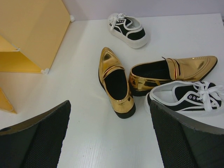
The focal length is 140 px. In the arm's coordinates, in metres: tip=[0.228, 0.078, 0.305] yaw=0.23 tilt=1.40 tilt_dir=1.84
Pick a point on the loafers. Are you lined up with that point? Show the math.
Loafers: pixel (115, 82)
Going straight down, the gripper lands at: (132, 141)
Gap right in the image ≈ -0.033 m
Gap up in the image ≈ 0.158 m
Image right, in the arm's axes = (cos(yaw), sin(yaw)) = (cos(0.23), sin(0.23)) = (0.974, 0.228)
Image up, in the arm's axes = (-sin(yaw), cos(yaw)) = (-0.228, 0.974)
Move = gap right * image right + gap up * image up = -0.033 * (0.974, 0.228) + 0.158 * (-0.228, 0.974) = (-0.068, 0.146) m
Goal = tip + move = (0.228, 0.078) + (-0.068, 0.146) = (0.160, 0.224) m
Length of the move = sqrt((-0.068)^2 + 0.146^2) = 0.161 m
Lined up (within 0.02 m)? 0.161 >= 0.02, so no
